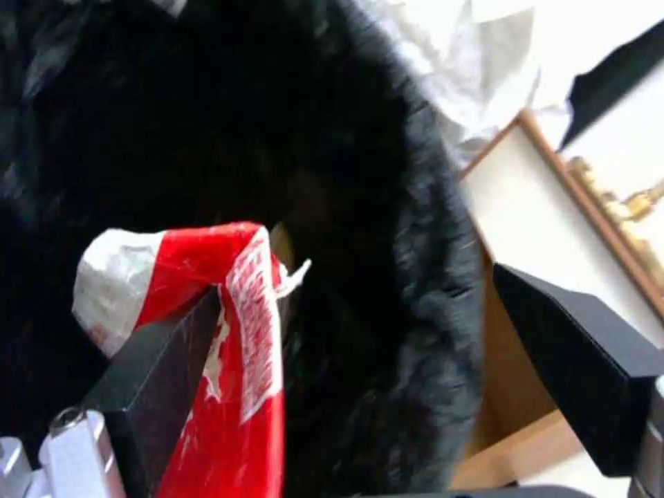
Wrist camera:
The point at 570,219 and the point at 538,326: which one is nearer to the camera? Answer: Out of the point at 570,219 and the point at 538,326, closest to the camera is the point at 538,326.
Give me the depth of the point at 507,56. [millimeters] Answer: Measured from the camera, the point at 507,56 is 533 millimeters away.
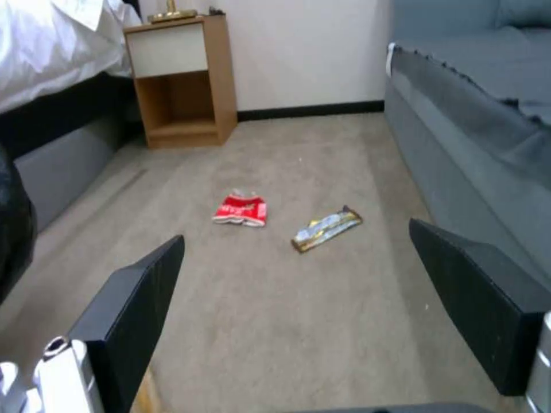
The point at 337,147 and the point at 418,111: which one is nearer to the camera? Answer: Out of the point at 337,147 and the point at 418,111, closest to the camera is the point at 418,111.
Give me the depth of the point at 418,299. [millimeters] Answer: Measured from the camera, the point at 418,299 is 570 millimeters away.
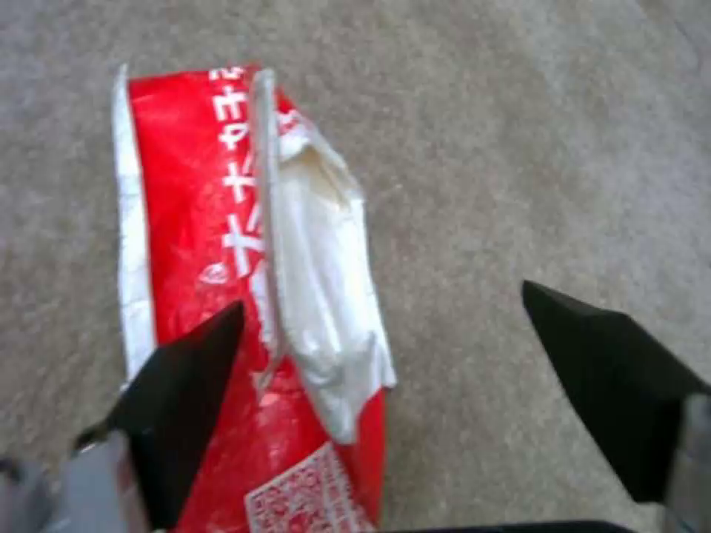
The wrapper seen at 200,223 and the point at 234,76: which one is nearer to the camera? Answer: Out of the wrapper seen at 200,223 and the point at 234,76, closest to the camera is the wrapper seen at 200,223.
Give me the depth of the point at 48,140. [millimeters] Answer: Measured from the camera, the point at 48,140 is 141 millimeters away.
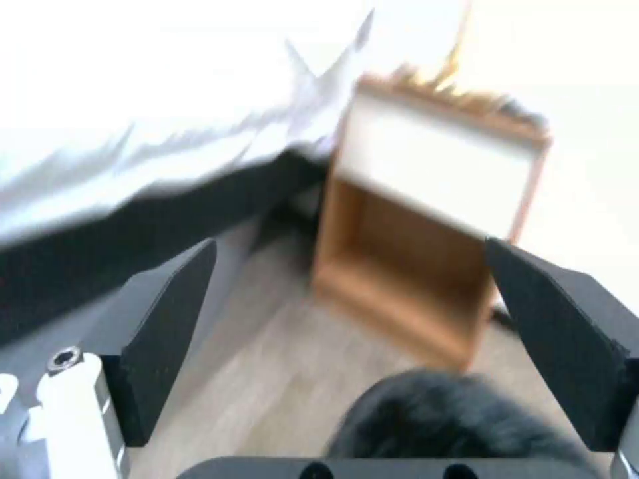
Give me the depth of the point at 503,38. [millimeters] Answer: Measured from the camera, the point at 503,38 is 591 millimeters away.
